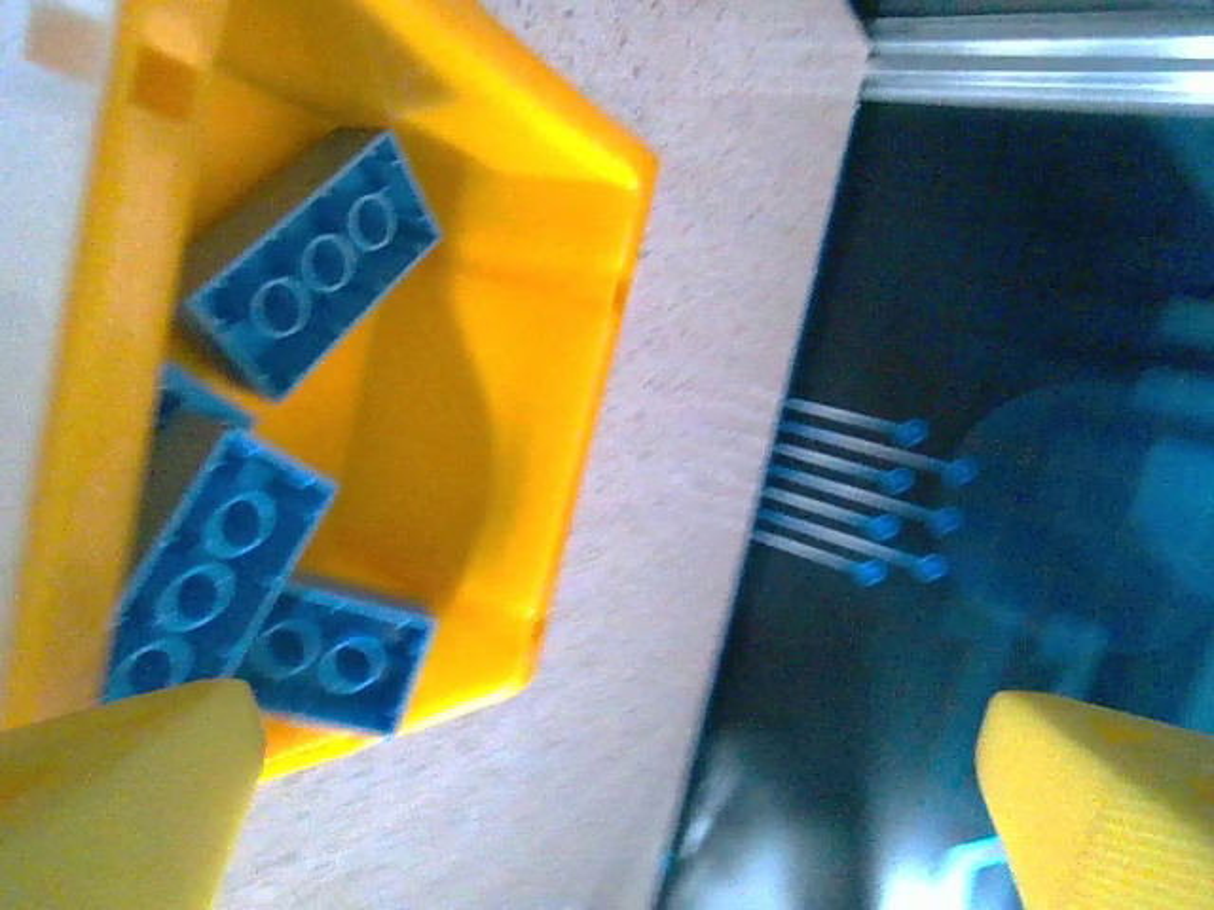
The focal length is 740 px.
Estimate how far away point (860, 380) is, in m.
0.564
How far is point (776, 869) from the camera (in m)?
0.613
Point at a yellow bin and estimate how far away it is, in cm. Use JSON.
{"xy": [448, 412], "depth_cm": 19.9}
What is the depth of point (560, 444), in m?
0.185
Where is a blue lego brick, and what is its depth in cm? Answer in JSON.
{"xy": [285, 275], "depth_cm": 16.7}
